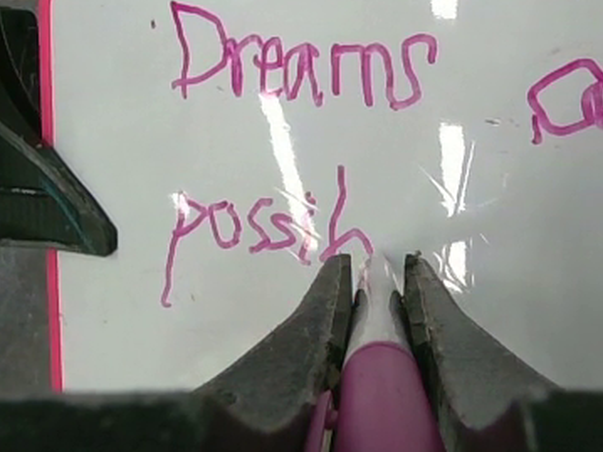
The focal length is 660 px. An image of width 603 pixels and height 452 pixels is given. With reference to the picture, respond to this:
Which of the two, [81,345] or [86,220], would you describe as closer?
[86,220]

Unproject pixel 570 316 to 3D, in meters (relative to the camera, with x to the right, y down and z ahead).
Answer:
(0.077, 0.026, 0.181)

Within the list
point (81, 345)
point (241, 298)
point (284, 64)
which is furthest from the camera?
point (81, 345)

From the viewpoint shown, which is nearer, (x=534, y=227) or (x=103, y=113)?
(x=534, y=227)

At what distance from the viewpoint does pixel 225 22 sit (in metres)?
0.231

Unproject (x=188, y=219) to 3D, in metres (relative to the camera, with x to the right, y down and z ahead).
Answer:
(-0.042, -0.003, 0.260)

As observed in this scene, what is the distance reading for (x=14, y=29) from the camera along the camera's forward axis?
307 mm

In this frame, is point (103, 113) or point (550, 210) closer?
point (550, 210)

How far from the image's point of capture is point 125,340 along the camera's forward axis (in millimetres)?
298

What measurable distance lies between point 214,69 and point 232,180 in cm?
4.0

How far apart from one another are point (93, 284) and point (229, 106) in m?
0.112

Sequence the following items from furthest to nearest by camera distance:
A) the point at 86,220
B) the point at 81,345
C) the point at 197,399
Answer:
the point at 81,345
the point at 86,220
the point at 197,399

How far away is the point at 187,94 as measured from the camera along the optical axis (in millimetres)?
247

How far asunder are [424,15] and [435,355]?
0.424 feet

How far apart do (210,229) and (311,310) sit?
0.147 m

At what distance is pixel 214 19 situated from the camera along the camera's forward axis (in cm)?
23.4

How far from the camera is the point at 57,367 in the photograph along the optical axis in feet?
1.063

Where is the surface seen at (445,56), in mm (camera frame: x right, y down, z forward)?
(43, -50, 189)

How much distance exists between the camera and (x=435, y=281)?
128mm

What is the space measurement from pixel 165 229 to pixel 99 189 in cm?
3.8

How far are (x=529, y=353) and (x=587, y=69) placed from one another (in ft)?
0.275

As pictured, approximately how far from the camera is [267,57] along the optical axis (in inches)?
8.83

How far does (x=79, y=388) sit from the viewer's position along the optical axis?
320 mm
